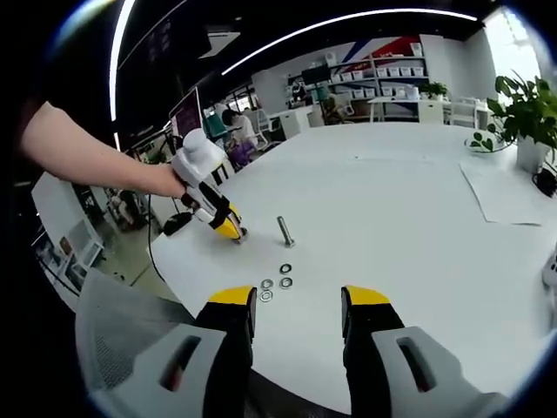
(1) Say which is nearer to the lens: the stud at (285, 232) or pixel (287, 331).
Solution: pixel (287, 331)
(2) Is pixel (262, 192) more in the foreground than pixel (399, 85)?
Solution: yes
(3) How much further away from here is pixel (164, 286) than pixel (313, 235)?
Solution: 100.6 centimeters
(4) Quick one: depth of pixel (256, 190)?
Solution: 55.1 centimeters
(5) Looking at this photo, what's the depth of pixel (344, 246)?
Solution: 28.0 centimeters
